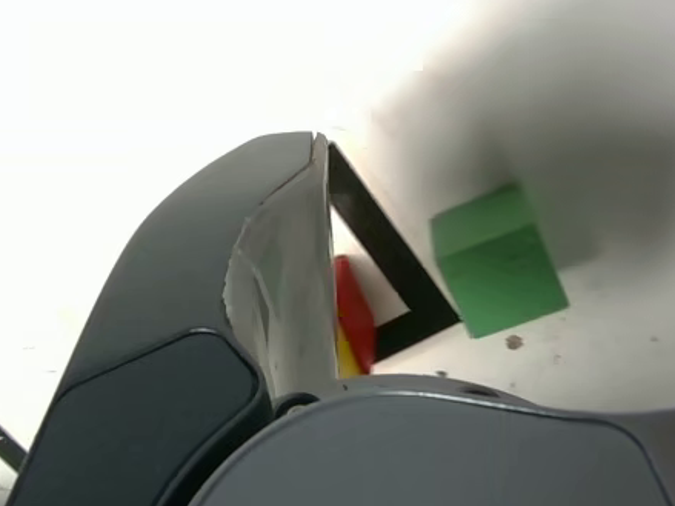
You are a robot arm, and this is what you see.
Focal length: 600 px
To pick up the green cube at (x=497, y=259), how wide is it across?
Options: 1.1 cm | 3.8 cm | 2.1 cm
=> 3.8 cm
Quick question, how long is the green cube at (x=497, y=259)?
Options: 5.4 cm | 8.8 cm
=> 5.4 cm
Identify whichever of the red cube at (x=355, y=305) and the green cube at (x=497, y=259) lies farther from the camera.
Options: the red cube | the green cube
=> the red cube
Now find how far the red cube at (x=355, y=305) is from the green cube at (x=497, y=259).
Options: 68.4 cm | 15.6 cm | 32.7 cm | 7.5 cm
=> 7.5 cm
